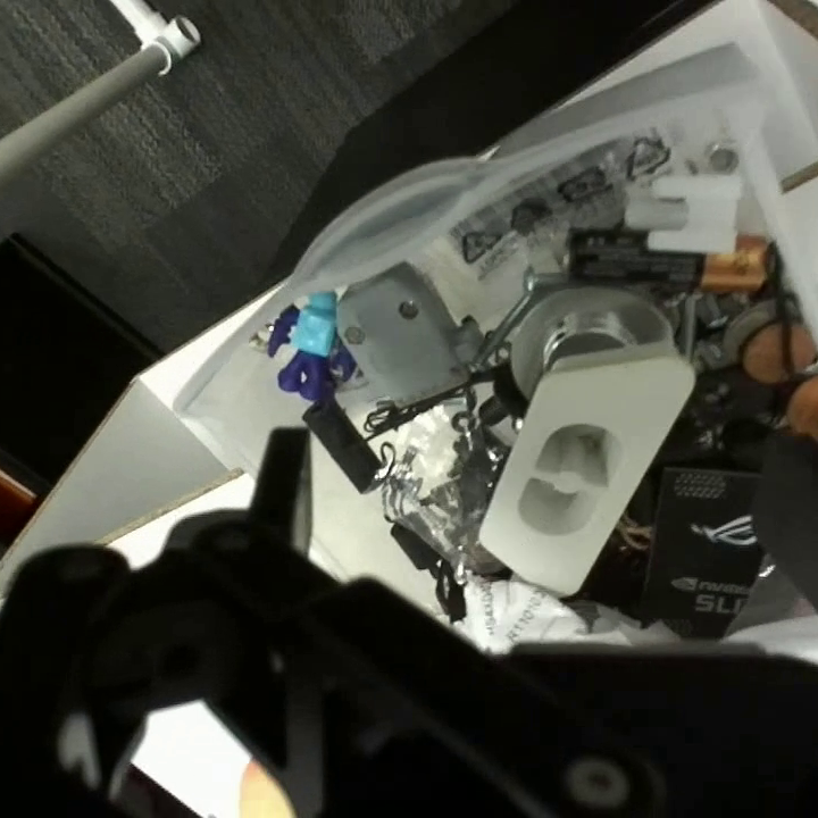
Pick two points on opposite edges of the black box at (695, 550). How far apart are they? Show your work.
Real span ~ 3.1 cm
Edges: (652, 543), (760, 562)
Span in pixels = sqrt((760 - 652)**2 + (562 - 543)**2) = 110 px
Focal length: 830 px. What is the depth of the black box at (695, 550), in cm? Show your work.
Depth = focal length * real span / span in pixels = 830 * 3.1 / 110 = 23.4 cm
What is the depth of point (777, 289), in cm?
20.9
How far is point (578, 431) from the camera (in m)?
0.23
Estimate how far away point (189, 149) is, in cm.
118.3
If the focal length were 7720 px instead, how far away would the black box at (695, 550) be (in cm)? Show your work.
Depth = focal length * real span / span in pixels = 7720 * 3.1 / 110 = 217.6 cm
